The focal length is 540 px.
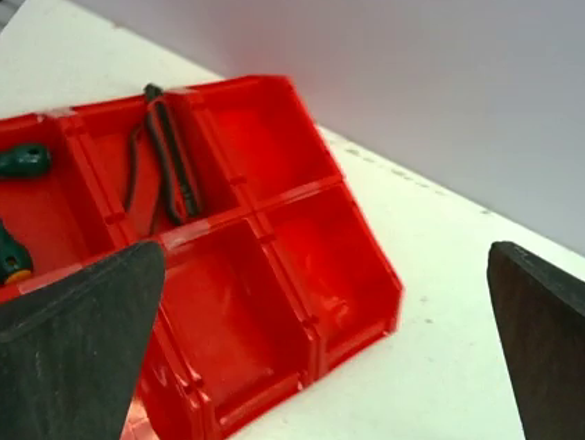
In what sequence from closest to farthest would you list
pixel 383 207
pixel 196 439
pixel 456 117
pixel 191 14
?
pixel 196 439 < pixel 191 14 < pixel 456 117 < pixel 383 207

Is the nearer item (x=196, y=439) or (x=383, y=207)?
(x=196, y=439)

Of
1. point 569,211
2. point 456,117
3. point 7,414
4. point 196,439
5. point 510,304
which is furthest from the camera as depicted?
point 569,211

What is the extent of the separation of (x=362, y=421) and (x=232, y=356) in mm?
159

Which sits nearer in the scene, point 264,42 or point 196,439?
point 196,439

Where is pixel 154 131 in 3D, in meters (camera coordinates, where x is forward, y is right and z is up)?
(0.563, -0.139, 0.091)

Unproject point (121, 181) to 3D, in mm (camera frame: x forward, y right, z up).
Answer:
(556, -169, 39)

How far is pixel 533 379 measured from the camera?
113 millimetres

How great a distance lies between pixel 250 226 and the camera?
1.712 ft

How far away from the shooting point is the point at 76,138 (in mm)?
486

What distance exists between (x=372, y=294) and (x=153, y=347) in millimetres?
243

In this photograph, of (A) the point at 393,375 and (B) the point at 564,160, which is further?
(B) the point at 564,160

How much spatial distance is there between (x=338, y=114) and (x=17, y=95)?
0.358 metres

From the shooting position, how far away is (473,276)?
2.368ft

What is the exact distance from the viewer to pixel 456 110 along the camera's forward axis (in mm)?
637

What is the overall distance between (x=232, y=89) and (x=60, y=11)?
20.6 cm

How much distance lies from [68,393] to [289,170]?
544 millimetres

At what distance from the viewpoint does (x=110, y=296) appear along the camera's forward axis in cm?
12.2

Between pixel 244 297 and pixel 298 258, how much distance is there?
0.081 metres

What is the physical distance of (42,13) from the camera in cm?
60.2

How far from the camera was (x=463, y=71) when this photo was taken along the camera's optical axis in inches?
23.02

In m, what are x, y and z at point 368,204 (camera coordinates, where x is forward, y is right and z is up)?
(0.694, 0.098, 0.020)

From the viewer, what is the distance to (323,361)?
53.2cm
